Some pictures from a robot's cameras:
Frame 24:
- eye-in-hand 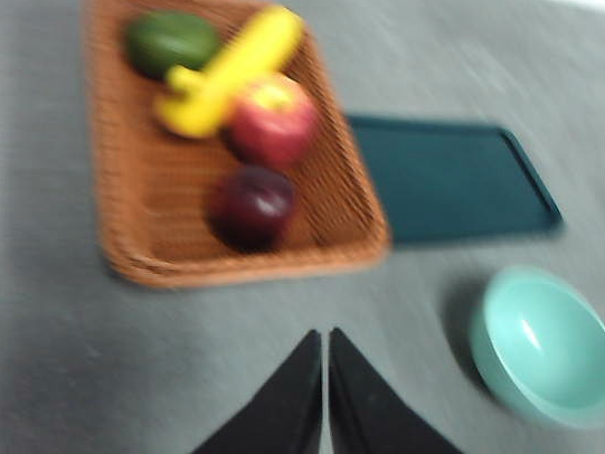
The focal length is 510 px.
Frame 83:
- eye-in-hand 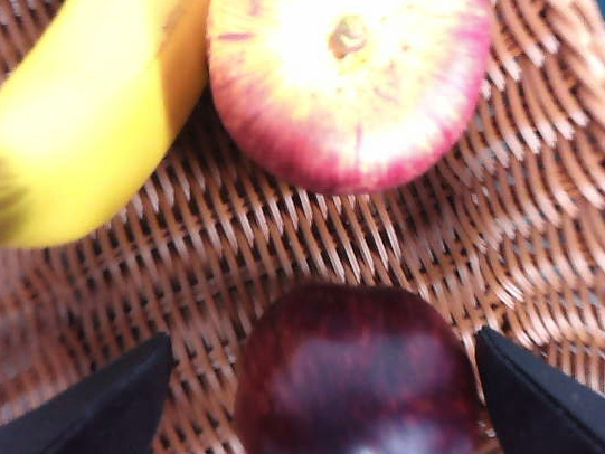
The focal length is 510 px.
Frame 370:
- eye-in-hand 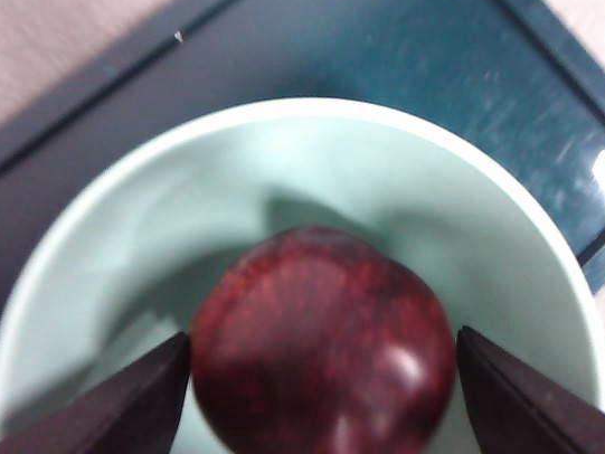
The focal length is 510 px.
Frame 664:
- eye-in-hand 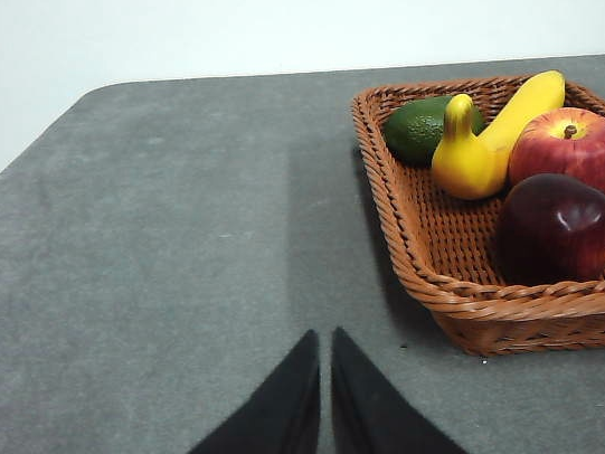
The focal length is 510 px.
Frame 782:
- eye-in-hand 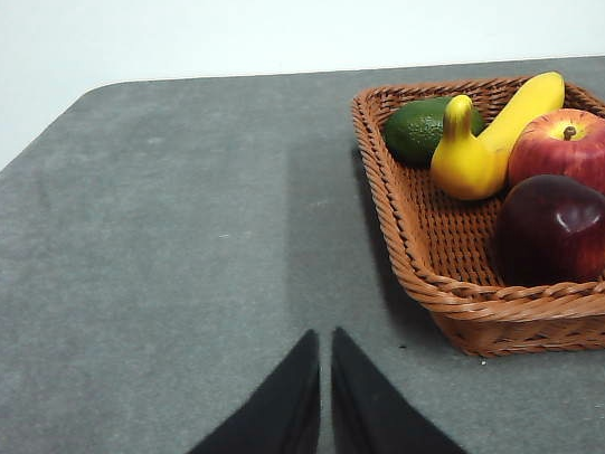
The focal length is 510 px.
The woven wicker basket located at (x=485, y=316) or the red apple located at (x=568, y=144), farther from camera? The red apple.
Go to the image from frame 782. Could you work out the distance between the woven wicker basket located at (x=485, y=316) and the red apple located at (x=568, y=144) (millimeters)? 155 mm.
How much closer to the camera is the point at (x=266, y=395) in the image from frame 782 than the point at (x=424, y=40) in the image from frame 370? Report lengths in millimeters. 83 mm.
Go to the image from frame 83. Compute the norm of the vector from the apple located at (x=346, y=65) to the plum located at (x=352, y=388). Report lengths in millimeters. 70 mm.
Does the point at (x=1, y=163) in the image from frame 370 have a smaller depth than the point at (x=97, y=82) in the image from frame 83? No.
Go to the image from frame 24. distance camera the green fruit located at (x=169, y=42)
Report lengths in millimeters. 429 mm.
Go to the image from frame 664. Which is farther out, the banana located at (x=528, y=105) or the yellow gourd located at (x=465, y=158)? The banana.
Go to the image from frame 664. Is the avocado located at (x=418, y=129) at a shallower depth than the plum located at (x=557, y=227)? No.
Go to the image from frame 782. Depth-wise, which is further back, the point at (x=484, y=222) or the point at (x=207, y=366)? The point at (x=484, y=222).
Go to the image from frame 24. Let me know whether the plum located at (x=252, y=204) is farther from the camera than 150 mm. Yes.
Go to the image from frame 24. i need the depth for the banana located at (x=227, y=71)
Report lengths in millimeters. 427 mm.
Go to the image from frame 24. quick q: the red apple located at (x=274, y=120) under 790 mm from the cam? Yes.
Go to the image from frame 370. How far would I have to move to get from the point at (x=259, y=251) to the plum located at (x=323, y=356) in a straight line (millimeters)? 29 mm.
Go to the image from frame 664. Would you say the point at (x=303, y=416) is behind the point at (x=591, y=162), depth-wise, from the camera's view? No.
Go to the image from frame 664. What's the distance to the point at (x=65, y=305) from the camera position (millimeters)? 327 mm.
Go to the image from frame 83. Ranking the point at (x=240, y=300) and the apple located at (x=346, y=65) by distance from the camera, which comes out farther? The point at (x=240, y=300).
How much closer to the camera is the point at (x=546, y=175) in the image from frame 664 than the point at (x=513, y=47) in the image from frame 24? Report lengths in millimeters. 471 mm.
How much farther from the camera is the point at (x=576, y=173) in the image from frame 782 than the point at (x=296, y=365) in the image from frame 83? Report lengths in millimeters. 189 mm.
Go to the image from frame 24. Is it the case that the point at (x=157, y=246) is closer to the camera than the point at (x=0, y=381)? No.
